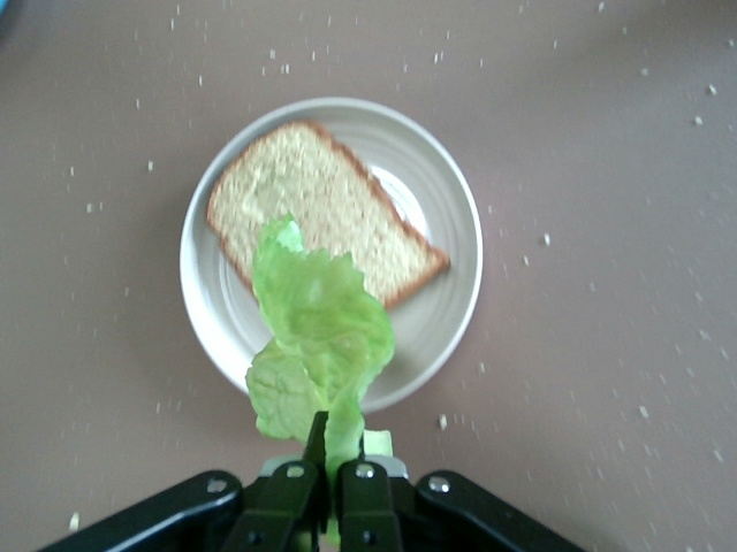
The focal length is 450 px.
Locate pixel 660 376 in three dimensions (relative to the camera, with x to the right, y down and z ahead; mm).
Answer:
(167, 57, 256)

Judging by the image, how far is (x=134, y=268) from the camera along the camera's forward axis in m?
0.338

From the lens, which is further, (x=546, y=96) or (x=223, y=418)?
(x=223, y=418)

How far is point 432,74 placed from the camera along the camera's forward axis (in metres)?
0.293

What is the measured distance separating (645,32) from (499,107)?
0.094 metres

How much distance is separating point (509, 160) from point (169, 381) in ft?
0.931

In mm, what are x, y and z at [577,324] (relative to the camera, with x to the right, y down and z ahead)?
(124, 28, 267)

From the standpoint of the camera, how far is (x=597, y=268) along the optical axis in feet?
0.872

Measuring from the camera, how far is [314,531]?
0.374ft

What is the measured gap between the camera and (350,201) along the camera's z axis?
275 mm

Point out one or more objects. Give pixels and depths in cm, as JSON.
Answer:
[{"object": "beige plate", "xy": [445, 306], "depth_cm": 27.4}, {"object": "bread slice", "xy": [328, 207], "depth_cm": 27.8}, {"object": "lettuce leaf", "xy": [316, 332], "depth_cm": 14.0}]

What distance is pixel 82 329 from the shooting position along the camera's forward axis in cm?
34.7

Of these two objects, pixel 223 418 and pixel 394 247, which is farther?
pixel 223 418

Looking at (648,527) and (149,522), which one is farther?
(648,527)

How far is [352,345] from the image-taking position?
0.141 metres

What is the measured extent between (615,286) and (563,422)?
0.285 ft

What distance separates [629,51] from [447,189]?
0.455ft

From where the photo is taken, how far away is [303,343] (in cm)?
14.2
